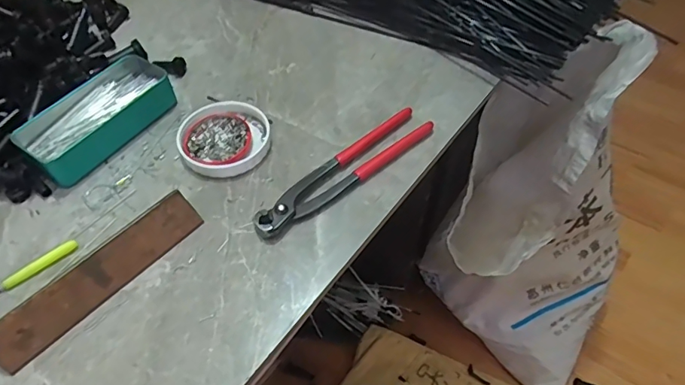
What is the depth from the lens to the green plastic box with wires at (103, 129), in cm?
48.7
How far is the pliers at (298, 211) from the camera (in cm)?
44.1
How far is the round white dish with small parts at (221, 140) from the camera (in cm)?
47.1
